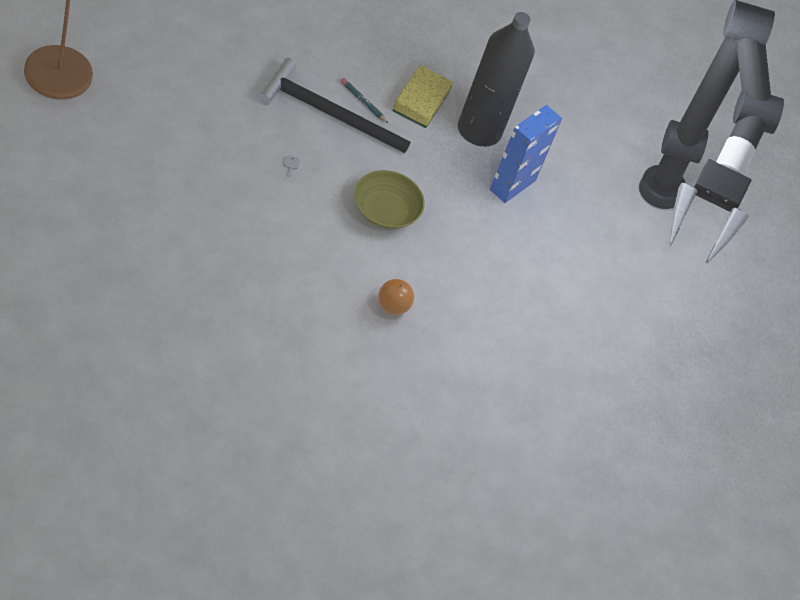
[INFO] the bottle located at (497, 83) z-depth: 438cm.
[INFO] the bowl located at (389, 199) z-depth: 439cm.
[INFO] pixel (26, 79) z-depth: 437cm.
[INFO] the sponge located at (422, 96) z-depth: 452cm.
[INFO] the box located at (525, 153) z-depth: 434cm.
